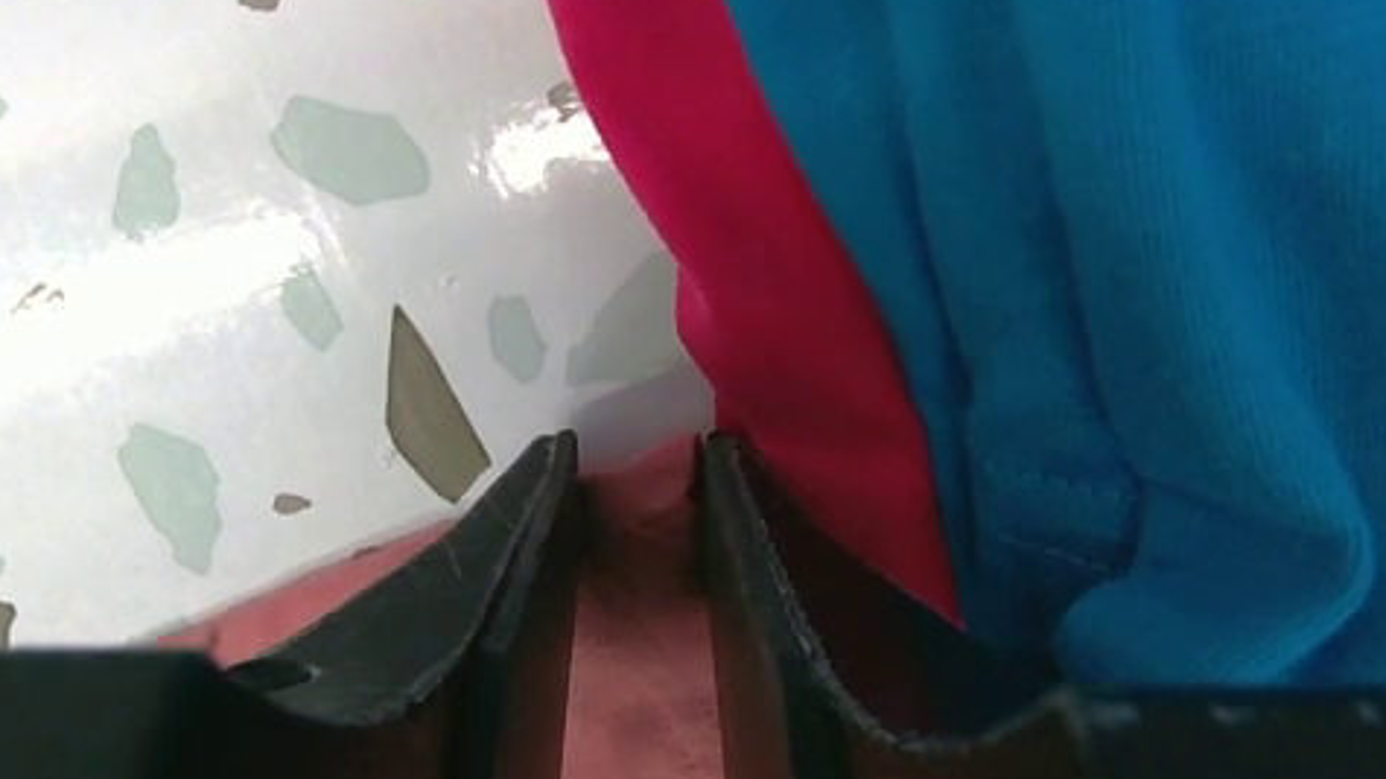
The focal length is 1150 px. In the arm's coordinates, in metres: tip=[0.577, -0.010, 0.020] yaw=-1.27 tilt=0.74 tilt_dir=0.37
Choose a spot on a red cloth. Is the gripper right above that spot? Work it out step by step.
Red cloth: at (777, 316)
Spot straight below the gripper: (638, 462)
Error right in the picture: about 0.017 m
Error up in the picture: about 0.022 m
Picture right, in the arm's axes = (cos(yaw), sin(yaw)) = (cos(-1.27), sin(-1.27)) = (0.296, -0.955)
Picture up, in the arm's axes = (-sin(yaw), cos(yaw)) = (0.955, 0.296)
Move = error right * picture right + error up * picture up = 0.017 * (0.296, -0.955) + 0.022 * (0.955, 0.296) = (0.026, -0.010) m
Target = tip + move = (0.577, -0.010) + (0.026, -0.010) = (0.603, -0.020) m
Length of the move = sqrt(0.026^2 + (-0.010)^2) = 0.028 m
Lined up (within 0.02 m)? 0.028 >= 0.02, so no
